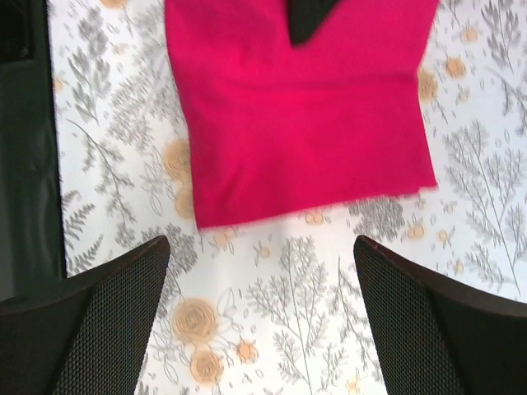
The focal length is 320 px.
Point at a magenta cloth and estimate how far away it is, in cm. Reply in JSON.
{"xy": [310, 125], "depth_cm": 29.4}
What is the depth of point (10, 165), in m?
0.30
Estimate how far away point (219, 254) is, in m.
0.30
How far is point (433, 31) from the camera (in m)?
0.32
